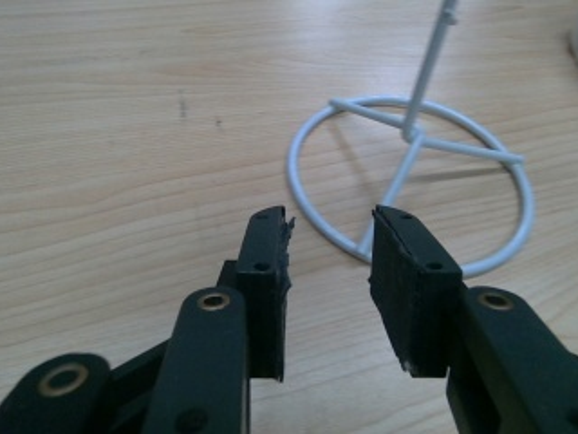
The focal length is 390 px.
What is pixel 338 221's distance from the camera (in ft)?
0.659

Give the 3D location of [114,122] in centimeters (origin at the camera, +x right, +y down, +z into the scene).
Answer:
(-10.6, -5.8, 23.8)

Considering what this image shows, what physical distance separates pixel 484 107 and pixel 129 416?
28.6 centimetres

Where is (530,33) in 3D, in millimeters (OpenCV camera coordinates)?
(214, -163, 345)

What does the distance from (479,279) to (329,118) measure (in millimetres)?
131

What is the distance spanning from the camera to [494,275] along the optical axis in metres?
0.187

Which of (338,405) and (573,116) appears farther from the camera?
(573,116)

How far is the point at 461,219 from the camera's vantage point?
0.207 m

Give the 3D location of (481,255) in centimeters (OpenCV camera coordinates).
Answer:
(9.5, 1.9, 19.3)

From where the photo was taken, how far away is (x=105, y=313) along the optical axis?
16.4 cm

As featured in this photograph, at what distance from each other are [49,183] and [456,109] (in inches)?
10.01

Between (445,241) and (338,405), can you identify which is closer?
(338,405)

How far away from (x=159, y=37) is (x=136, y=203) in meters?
0.167

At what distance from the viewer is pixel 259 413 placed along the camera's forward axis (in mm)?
144

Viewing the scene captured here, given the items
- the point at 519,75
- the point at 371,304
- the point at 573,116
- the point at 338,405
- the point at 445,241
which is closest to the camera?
the point at 338,405

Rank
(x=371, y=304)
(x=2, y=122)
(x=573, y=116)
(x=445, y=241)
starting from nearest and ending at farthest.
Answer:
(x=371, y=304)
(x=445, y=241)
(x=2, y=122)
(x=573, y=116)

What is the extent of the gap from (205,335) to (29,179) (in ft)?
0.636

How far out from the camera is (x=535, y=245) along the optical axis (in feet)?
0.655

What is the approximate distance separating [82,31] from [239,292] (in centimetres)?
31.4

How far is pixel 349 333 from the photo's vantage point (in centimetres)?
16.5

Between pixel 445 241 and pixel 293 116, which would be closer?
pixel 445 241

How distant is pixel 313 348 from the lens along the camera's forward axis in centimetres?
16.0

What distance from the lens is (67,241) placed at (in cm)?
18.5
